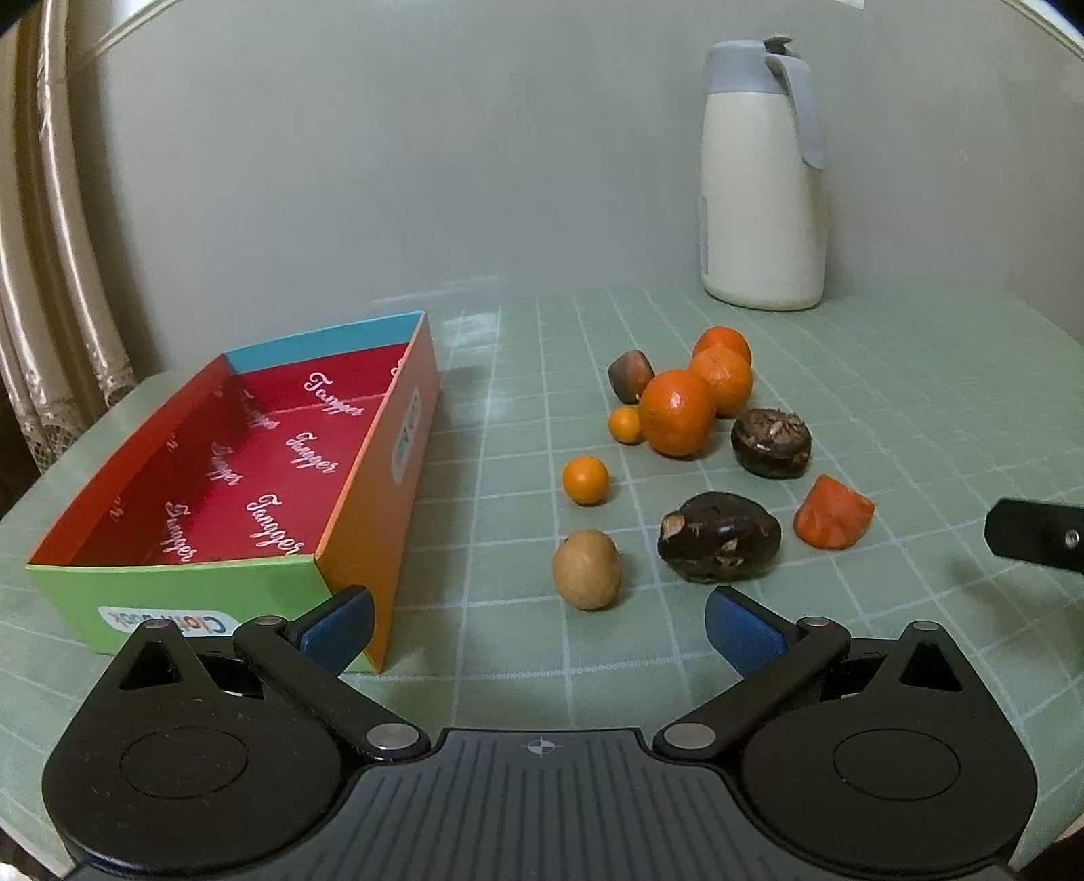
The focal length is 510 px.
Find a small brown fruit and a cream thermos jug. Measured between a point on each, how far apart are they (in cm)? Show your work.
Small brown fruit: at (630, 374), depth: about 29.0 cm
Cream thermos jug: at (762, 148), depth: about 34.2 cm
Difference in the image plane: about 26.1 cm
Depth difference = 34.2 - 29.0 = 5.2 cm
Total distance = sqrt(difference in the image plane^2 + depth difference^2) = sqrt(26.1^2 + 5.2^2) = 26.6 cm
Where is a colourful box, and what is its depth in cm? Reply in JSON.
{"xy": [265, 490], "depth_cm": 26.3}
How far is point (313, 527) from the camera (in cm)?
23.2
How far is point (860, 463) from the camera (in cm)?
22.8
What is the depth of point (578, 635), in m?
0.170
